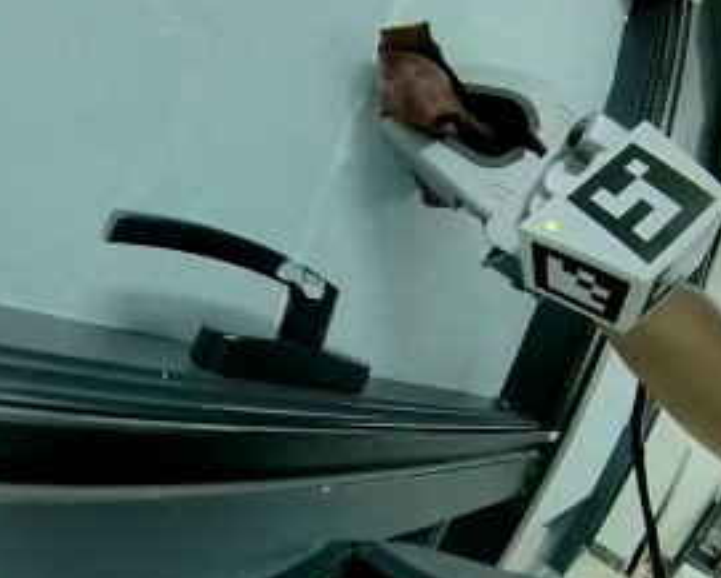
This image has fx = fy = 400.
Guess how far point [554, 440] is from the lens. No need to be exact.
I'd estimate 51 centimeters.
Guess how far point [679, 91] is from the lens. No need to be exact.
I'd estimate 52 centimeters.
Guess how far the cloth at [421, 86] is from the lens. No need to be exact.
I'd estimate 23 centimeters.
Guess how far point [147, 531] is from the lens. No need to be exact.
I'd estimate 15 centimeters.
